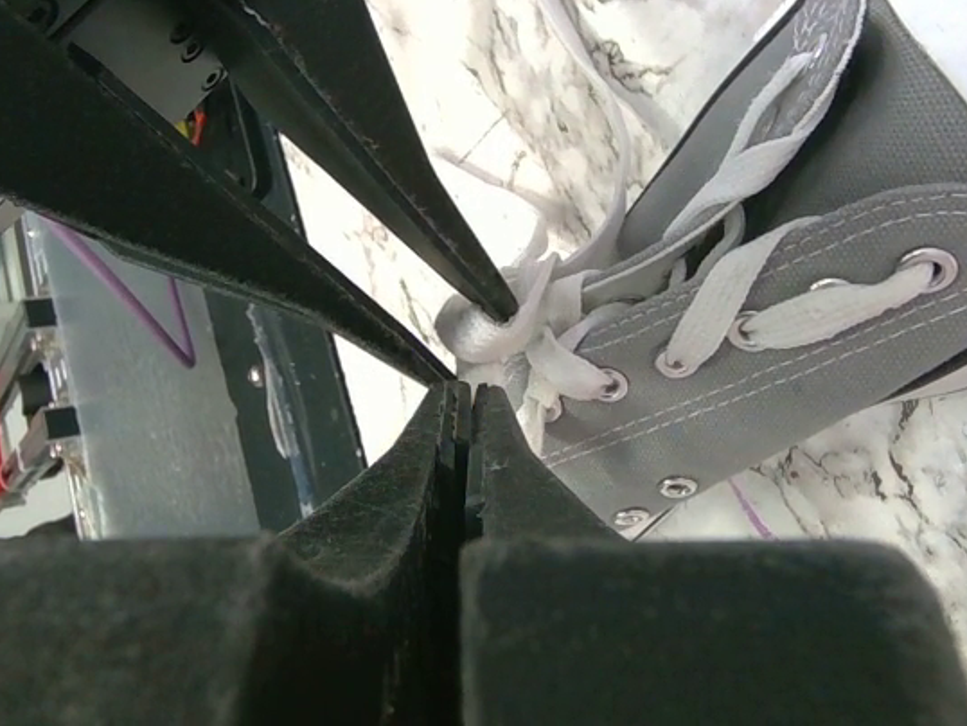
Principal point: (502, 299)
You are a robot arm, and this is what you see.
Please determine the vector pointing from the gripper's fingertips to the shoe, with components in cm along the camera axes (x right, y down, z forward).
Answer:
(8.1, -3.8, -1.9)
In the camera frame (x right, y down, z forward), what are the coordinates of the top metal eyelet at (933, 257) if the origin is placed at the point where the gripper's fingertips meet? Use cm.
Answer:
(7.9, -2.6, -1.7)
